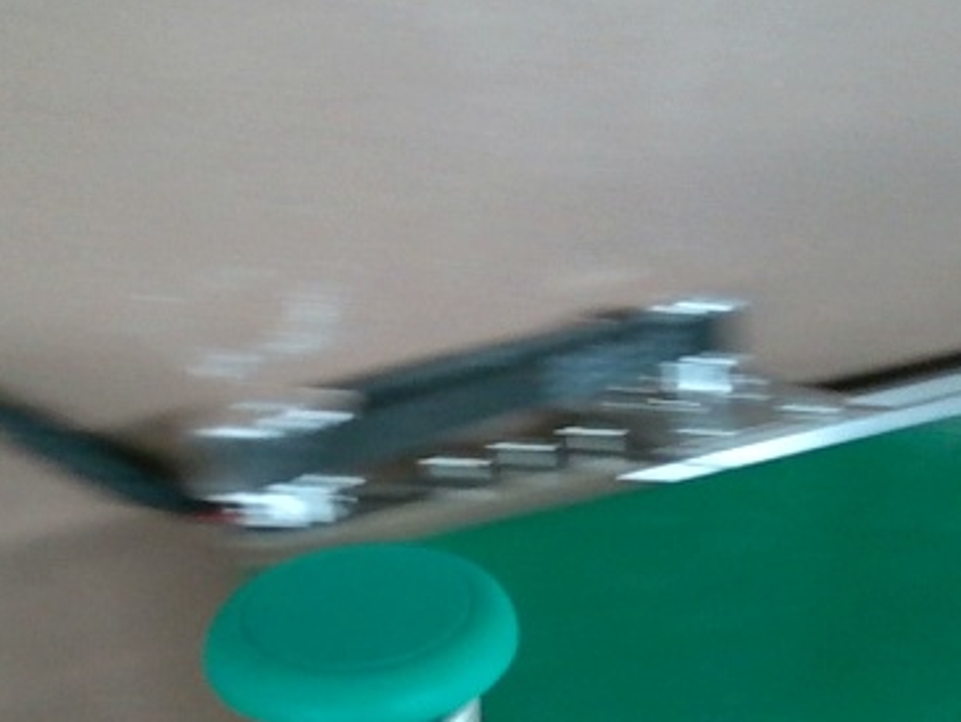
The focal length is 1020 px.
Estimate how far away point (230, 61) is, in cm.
22.5
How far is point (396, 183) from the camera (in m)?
0.242
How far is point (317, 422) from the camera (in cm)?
18.8
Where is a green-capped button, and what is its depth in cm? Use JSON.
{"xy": [369, 641], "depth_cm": 11.7}
